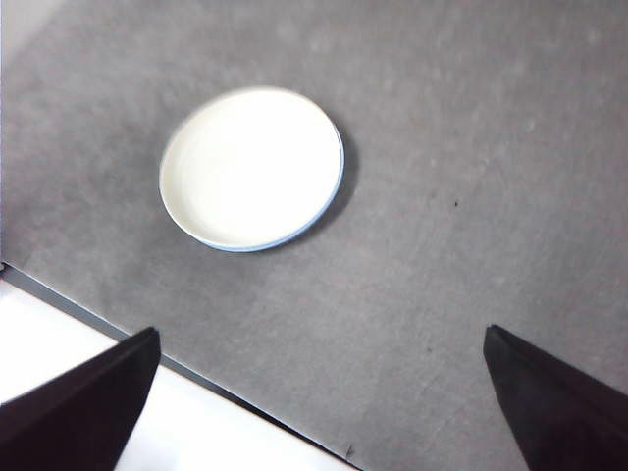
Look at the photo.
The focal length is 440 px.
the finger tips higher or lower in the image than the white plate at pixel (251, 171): lower
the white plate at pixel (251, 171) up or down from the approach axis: down
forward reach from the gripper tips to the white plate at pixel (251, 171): 397 millimeters
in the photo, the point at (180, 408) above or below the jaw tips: below
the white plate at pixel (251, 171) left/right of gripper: left
